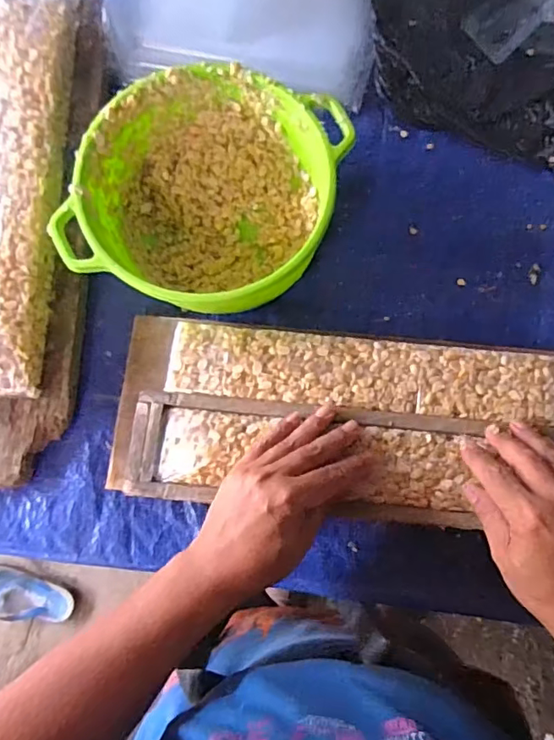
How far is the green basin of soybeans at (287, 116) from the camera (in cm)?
47.0
